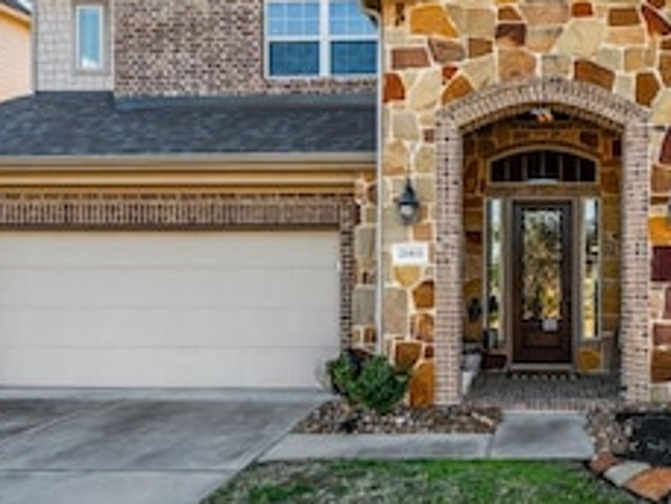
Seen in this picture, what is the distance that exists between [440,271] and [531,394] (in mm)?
1994

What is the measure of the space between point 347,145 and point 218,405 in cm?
340

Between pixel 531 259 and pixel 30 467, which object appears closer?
pixel 30 467

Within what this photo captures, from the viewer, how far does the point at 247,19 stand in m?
13.0

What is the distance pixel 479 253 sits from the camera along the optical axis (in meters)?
11.7

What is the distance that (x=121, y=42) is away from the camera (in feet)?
44.2

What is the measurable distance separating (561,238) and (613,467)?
5494mm

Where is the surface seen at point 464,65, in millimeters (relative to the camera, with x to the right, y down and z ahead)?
(1390, -1952, 9294)

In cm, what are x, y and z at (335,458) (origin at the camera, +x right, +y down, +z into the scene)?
(4, 176, 759)

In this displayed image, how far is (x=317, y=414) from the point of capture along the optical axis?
9.58m

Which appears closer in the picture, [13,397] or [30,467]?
[30,467]

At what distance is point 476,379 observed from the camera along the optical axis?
11060mm

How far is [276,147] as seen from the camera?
1092 centimetres

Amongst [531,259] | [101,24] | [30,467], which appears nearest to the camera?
[30,467]

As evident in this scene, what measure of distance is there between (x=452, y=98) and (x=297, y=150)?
7.18 ft

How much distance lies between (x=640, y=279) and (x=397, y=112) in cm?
312

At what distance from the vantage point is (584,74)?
8.98 metres

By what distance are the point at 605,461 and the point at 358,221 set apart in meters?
5.13

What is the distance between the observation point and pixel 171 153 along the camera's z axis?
1094 centimetres

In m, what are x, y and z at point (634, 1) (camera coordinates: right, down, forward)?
(3.11, -2.61, 8.86)

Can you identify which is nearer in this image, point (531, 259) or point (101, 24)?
point (531, 259)

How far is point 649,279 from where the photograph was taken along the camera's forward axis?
8.78 meters

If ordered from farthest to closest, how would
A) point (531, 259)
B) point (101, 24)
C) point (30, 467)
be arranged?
point (101, 24) → point (531, 259) → point (30, 467)
